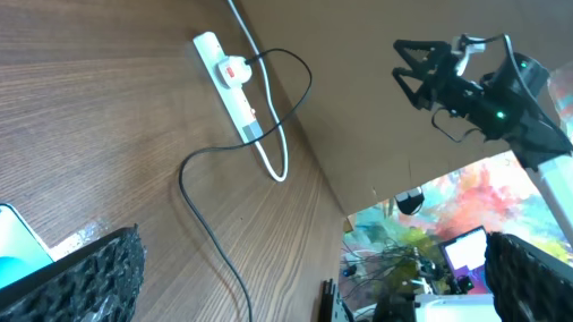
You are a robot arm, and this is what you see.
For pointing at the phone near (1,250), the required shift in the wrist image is down.
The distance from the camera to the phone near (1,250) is 9 inches.
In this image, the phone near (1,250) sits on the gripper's left.
